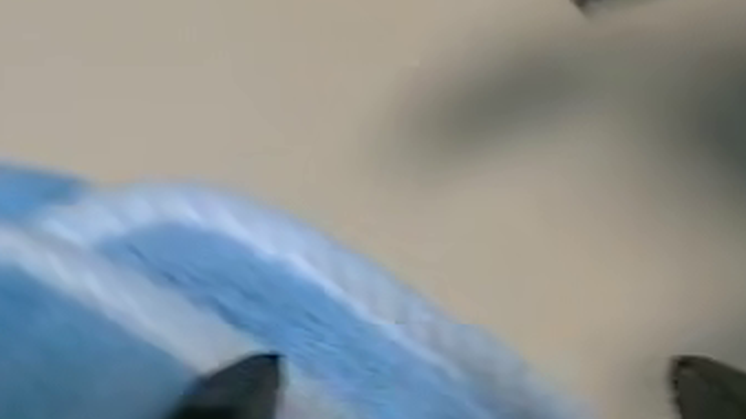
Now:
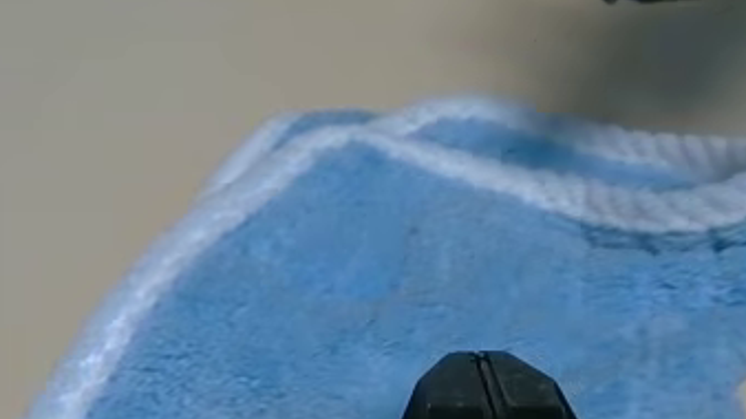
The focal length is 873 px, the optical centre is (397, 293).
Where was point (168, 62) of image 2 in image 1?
out of view
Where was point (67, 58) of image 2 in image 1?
out of view
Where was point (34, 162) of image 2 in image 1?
out of view
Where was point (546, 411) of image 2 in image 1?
on the gripper
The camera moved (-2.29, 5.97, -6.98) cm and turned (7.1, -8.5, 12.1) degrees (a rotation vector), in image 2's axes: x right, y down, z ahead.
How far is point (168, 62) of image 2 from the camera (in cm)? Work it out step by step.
Same point in image 1: out of view, so can't triangulate
Depth by eye: about 28.6 cm
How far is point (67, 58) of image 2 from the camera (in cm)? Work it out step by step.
Same point in image 1: out of view, so can't triangulate
Depth by eye: about 28.9 cm
